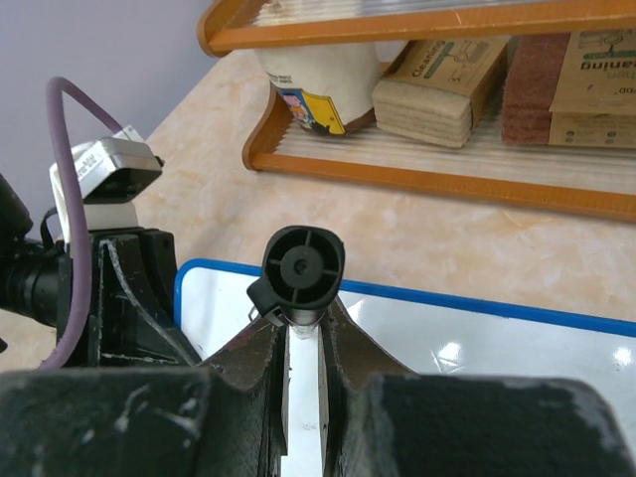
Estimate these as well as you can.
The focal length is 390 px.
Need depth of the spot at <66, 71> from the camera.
Roughly 22.1 inches
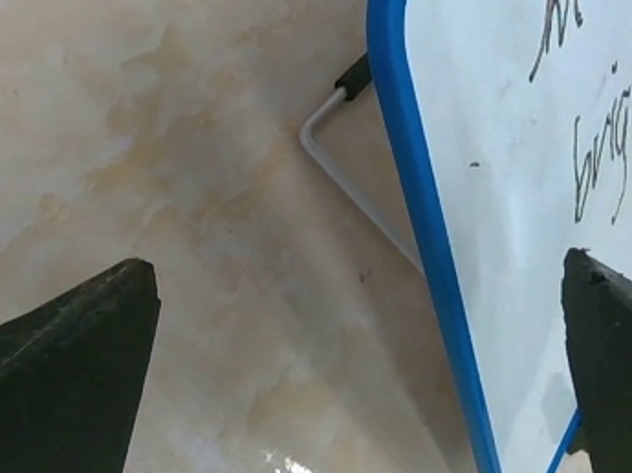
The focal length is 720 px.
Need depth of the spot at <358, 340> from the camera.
Roughly 10.4 inches
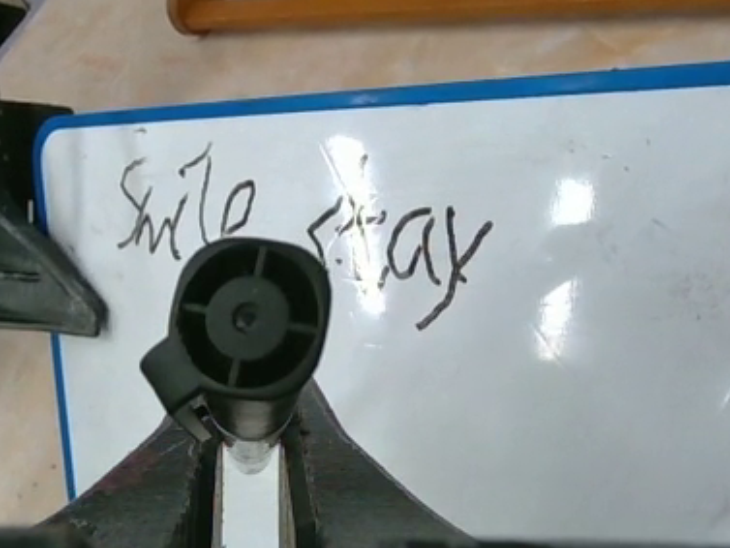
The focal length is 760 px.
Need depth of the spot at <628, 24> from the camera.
Roughly 15.7 inches
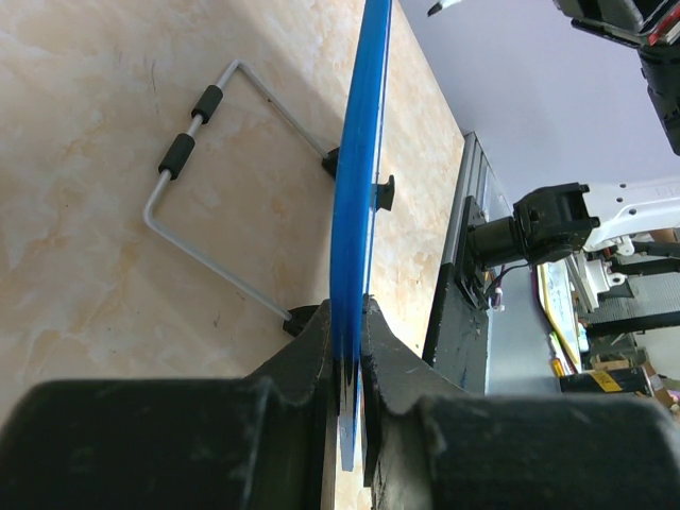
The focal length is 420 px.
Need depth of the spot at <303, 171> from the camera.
Roughly 12.5 inches
